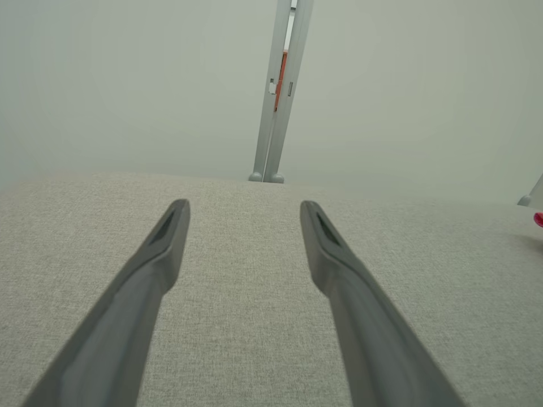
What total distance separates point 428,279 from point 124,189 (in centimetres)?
41.2

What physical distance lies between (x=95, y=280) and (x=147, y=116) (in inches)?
21.94

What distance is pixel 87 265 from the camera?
9.95 inches

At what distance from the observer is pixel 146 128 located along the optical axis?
0.697 metres

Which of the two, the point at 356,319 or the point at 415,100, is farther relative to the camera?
the point at 415,100

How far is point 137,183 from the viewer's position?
1.336 feet

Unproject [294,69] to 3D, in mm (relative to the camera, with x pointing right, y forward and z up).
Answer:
(59, 697, 341)

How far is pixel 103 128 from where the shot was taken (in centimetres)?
67.2

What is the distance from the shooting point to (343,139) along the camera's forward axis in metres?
0.822

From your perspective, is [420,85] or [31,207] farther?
[420,85]

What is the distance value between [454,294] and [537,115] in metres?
0.939

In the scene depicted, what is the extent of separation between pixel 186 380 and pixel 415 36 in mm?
866

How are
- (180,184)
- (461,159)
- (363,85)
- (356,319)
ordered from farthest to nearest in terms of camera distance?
(461,159) → (363,85) → (180,184) → (356,319)

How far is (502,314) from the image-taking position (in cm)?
30.6

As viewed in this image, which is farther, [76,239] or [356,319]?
[76,239]

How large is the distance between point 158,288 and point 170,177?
1.312ft

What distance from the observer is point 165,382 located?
0.188 m

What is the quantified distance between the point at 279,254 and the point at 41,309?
0.232 metres

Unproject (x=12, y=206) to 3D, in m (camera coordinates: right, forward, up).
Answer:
(-0.341, 0.317, -0.004)

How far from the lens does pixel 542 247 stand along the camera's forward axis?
454 mm

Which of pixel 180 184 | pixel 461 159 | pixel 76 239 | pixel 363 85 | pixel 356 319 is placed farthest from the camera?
pixel 461 159

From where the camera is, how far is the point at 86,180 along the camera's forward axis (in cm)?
39.4

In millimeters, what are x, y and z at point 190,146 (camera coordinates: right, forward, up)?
(-225, 747, 160)
